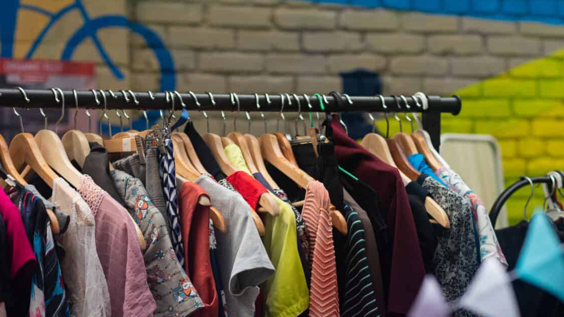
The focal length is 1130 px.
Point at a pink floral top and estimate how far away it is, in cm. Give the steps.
Pixel: (478, 215)
Edges: (447, 167), (506, 266)
Apparent size = √((506 − 447)² + (266 − 167)²) = 115 px
True size ≈ 27.9 cm
Distance = focal length × true size / apparent size = 1130 × 27.9 / 115 = 274.1 cm
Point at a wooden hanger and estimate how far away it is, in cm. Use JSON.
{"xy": [12, 171], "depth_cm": 257.0}
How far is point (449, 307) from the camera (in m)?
2.645
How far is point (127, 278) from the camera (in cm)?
237.0
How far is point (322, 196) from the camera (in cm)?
256.4
